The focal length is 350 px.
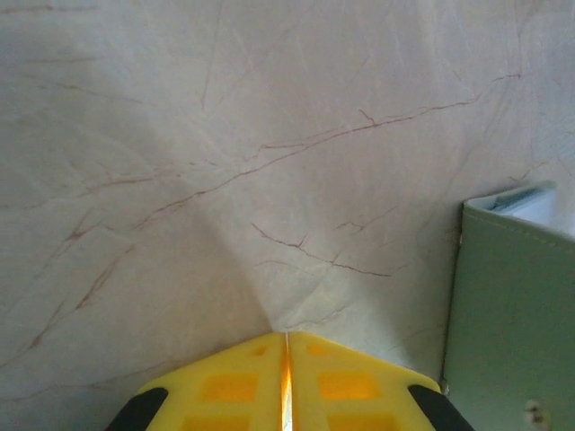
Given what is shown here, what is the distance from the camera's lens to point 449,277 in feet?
0.49

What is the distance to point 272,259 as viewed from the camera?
0.277ft

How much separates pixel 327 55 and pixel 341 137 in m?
0.02

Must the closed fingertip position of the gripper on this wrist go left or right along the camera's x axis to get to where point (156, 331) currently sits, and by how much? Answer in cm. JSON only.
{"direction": "left", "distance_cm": 2.6}

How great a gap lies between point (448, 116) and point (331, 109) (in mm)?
57

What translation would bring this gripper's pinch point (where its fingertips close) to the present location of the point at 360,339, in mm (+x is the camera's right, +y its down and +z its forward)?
(25, 6, 24)

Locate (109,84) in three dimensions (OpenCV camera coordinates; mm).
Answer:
(-27, -21, 55)

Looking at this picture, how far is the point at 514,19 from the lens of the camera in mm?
134

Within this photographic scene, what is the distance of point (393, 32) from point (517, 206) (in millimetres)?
106

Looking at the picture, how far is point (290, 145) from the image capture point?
0.08m

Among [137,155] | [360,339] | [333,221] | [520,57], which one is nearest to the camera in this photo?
[137,155]

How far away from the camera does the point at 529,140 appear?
17.2 centimetres

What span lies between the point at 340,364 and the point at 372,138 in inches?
2.33

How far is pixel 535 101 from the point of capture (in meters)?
0.17

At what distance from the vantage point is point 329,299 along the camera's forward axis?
0.10 metres

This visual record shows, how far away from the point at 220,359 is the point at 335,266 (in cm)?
4.1

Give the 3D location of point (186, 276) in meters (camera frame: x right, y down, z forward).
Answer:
(-0.019, 0.012, 0.071)

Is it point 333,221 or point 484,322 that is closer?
point 333,221

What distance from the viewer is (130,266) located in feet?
0.21

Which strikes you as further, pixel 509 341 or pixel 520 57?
pixel 520 57

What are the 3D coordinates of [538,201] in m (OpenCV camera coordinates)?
(0.128, -0.008, 0.174)

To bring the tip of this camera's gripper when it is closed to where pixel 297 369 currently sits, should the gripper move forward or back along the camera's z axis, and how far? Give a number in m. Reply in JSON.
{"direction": "back", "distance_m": 0.023}

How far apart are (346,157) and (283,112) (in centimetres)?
2.4

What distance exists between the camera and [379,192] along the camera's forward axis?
0.345 ft

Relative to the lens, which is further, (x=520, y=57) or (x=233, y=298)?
(x=520, y=57)

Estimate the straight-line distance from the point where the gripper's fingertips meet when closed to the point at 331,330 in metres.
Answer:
0.02

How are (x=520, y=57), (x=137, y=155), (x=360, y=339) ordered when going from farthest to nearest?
(x=520, y=57) > (x=360, y=339) > (x=137, y=155)
